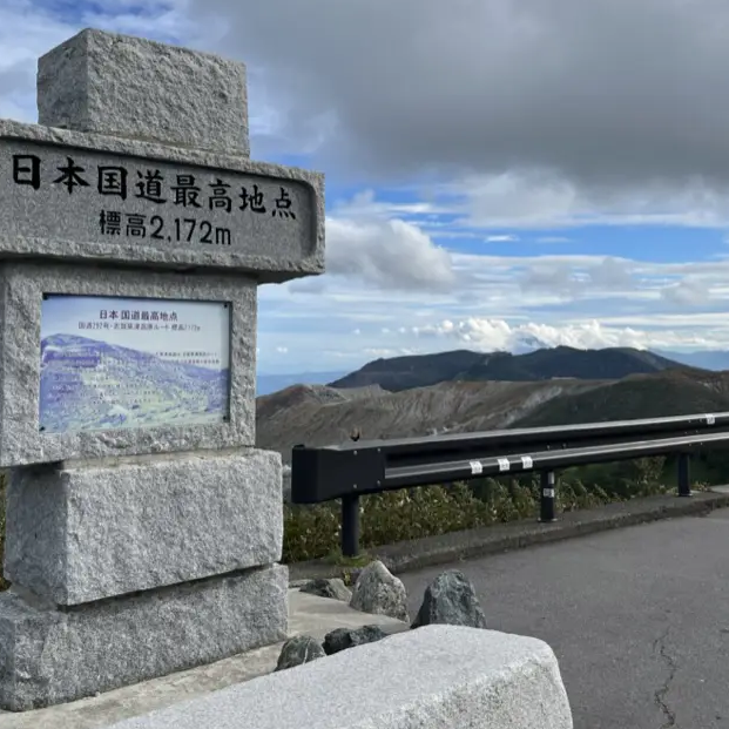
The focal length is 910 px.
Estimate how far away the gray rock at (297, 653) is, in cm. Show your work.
Edges: (274, 668), (324, 649)
True size ~ 23.9 cm
Size in the image = sqrt((324 - 274)**2 + (668 - 649)**2) = 53 px
Depth = focal length * true size / size in the image = 910 * 23.9 / 53 = 410.4 cm
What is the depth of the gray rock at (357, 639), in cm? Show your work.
Edges: (322, 645), (381, 627)
True size ~ 28.8 cm
Size in the image = sqrt((381 - 322)**2 + (645 - 627)**2) = 62 px
Depth = focal length * true size / size in the image = 910 * 28.8 / 62 = 422.7 cm
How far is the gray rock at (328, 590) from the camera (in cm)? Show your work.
Edges: (299, 587), (350, 598)
True size ~ 34.4 cm
Size in the image = sqrt((350 - 299)**2 + (598 - 587)**2) = 52 px
Depth = focal length * true size / size in the image = 910 * 34.4 / 52 = 602.0 cm
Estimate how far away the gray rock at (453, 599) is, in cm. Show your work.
Edges: (410, 625), (486, 625)
True size ~ 38.0 cm
Size in the image = 486 - 410 = 76 px
Depth = focal length * true size / size in the image = 910 * 38.0 / 76 = 455.0 cm
